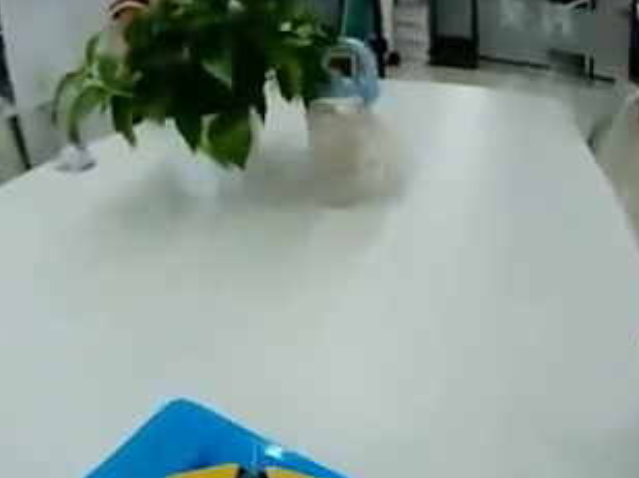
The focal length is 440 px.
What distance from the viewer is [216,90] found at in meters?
0.496

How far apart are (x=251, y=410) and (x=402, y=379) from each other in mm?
114

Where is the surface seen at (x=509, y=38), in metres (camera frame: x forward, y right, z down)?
(5.108, 2.675, -2.701)

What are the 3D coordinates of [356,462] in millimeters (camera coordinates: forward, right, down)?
(250, 27, 140)

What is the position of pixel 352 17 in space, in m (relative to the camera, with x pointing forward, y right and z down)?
(1.592, 0.158, -0.885)

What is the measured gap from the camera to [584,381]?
29.1cm

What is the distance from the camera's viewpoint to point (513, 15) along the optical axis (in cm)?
494.1

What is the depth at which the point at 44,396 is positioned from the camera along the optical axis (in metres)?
0.285

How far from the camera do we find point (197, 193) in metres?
0.639

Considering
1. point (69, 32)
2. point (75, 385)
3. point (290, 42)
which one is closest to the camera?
point (75, 385)

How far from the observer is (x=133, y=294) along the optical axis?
41.2cm

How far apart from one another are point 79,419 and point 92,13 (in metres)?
2.933

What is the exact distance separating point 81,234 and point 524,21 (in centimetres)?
615.3

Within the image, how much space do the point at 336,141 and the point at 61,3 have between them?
2923 millimetres

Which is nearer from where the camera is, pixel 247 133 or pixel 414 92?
pixel 247 133

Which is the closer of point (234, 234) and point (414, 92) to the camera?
point (234, 234)

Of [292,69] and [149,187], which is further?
[149,187]

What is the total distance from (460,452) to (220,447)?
0.503 feet

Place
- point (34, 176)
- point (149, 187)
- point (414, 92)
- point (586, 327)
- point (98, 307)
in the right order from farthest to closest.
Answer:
point (414, 92), point (34, 176), point (149, 187), point (98, 307), point (586, 327)

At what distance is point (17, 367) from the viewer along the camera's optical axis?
0.310m

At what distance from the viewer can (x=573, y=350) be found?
322 mm

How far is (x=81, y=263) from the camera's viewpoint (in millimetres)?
467

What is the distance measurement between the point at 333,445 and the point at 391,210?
0.356m
